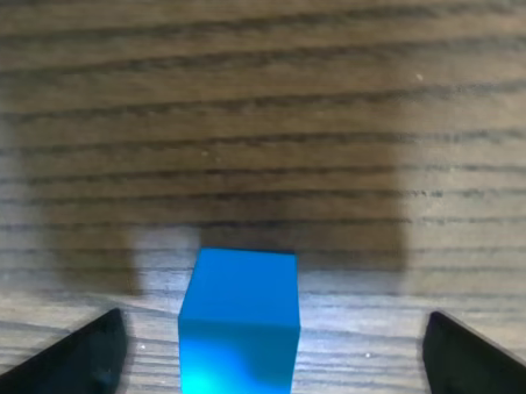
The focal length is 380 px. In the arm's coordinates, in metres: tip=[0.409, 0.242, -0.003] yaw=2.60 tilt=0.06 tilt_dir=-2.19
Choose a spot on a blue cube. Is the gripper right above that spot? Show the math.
Blue cube: at (241, 323)
Spot straight below the gripper: (275, 329)
Offset right in the picture ≈ -0.007 m
Offset up in the picture ≈ 0.013 m
Picture right, in the arm's axes = (cos(yaw), sin(yaw)) = (cos(2.60), sin(2.60)) = (-0.857, 0.516)
Picture up, in the arm's axes = (-sin(yaw), cos(yaw)) = (-0.516, -0.857)
Move = offset right · picture right + offset up · picture up = -0.007 · (-0.857, 0.516) + 0.013 · (-0.516, -0.857) = (-0.001, -0.015) m
Target = tip + move = (0.409, 0.242) + (-0.001, -0.015) = (0.408, 0.227) m
Distance to move = √((-0.001)² + (-0.015)²) = 0.015 m
Lined up (within 0.02 m)? 0.015 < 0.02, so yes
